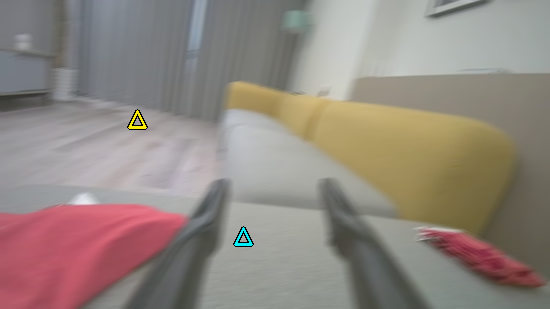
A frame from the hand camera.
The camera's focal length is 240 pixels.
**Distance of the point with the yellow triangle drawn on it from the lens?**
103.1 inches

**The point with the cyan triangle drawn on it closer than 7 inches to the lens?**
no

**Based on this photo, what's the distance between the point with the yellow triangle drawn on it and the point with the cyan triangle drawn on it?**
109.0 inches

